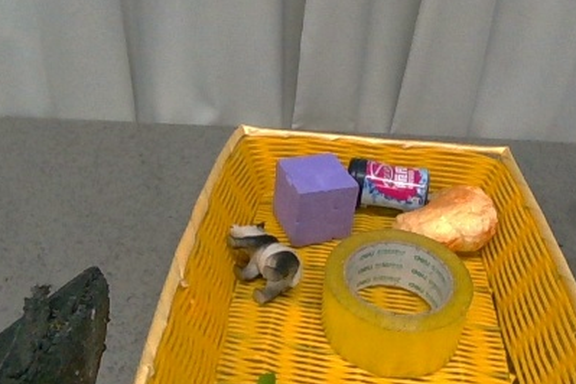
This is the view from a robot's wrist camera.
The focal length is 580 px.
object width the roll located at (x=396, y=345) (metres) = 0.099
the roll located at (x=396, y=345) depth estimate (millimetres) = 391
